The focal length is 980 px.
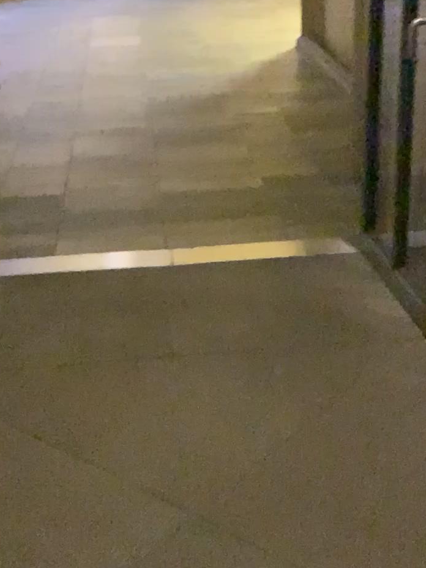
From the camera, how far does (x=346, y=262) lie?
375 cm

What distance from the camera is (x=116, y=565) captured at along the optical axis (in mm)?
2244

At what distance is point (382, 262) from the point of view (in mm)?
3534

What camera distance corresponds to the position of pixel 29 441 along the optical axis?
2.71 metres

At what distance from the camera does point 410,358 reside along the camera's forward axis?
10.0 ft

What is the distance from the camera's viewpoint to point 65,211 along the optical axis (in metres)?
4.34

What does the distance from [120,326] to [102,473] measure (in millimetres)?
830

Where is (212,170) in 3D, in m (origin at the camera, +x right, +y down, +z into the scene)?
(0.00, -0.56, 4.80)

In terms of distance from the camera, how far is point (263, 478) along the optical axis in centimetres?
252

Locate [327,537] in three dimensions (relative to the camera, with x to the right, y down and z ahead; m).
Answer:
(0.26, 0.58, 2.30)

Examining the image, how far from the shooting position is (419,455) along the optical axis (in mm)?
2577

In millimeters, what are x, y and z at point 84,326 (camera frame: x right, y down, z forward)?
(-433, 141, 3328)

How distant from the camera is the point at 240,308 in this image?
3421mm
